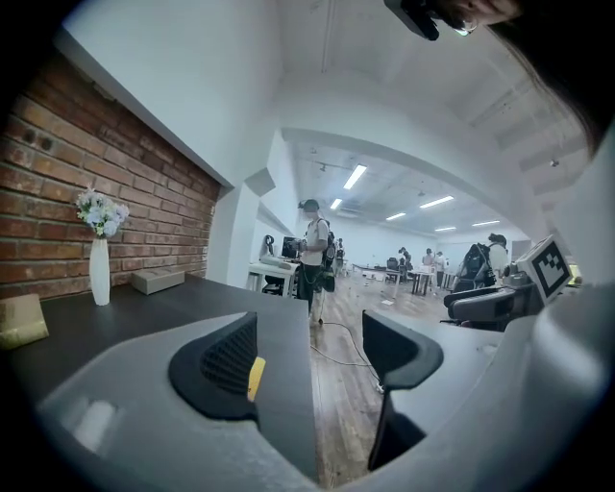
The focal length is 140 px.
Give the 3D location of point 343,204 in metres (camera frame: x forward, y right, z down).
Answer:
(4.285, 1.022, -1.143)

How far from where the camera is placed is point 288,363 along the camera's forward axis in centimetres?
30.4

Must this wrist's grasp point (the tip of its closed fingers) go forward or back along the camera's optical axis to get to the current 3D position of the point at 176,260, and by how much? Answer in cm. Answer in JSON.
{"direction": "forward", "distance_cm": 57.5}

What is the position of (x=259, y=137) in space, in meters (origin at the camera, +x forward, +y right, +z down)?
(1.024, -0.419, -0.869)

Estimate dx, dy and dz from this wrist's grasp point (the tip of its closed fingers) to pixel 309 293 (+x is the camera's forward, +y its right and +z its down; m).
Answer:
(1.602, -0.010, 0.586)

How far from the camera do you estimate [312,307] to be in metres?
2.472

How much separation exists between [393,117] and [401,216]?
3.584 metres

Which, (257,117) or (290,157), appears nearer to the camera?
(257,117)

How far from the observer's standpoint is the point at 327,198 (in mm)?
4480

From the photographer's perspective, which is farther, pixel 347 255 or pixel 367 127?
pixel 347 255

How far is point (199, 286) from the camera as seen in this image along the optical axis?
2.072ft

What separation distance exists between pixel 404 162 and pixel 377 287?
4075 mm

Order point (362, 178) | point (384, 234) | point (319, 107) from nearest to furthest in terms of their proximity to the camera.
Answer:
point (319, 107) → point (362, 178) → point (384, 234)

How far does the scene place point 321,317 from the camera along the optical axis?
2.088 meters

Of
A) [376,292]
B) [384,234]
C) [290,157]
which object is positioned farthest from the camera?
[384,234]

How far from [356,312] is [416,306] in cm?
177.0

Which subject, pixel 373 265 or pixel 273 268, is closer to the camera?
pixel 273 268

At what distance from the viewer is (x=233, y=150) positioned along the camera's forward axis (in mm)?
853

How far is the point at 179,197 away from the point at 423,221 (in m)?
5.515

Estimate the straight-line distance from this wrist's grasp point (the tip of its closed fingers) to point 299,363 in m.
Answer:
0.333

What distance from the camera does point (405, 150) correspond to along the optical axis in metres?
1.185

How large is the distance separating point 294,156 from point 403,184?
276.1 centimetres

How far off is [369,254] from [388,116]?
3.599m

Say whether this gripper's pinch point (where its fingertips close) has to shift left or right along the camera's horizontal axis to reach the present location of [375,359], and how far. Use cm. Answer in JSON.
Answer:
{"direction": "right", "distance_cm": 3.7}

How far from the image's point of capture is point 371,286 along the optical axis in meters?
4.435

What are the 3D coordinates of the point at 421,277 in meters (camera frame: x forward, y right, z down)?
(3.951, 3.607, 1.162)

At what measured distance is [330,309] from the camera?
2.431 metres
